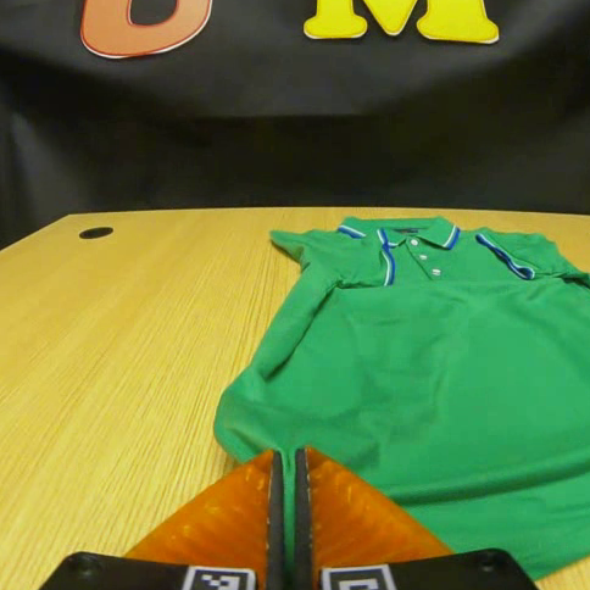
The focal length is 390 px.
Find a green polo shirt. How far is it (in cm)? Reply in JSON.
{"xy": [457, 366], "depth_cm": 24.0}
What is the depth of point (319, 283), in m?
0.337
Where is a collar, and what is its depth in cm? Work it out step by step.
Pixel: (435, 232)
Edge pixels: (340, 226), (460, 234)
Size in the image = sqrt((460 - 340)^2 + (234 - 226)^2) = 120 px
Actual size ≈ 14.9 cm
Depth = focal length * actual size / size in the image = 390 * 14.9 / 120 = 48.4 cm
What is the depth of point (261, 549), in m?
0.082
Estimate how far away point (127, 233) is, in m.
0.517
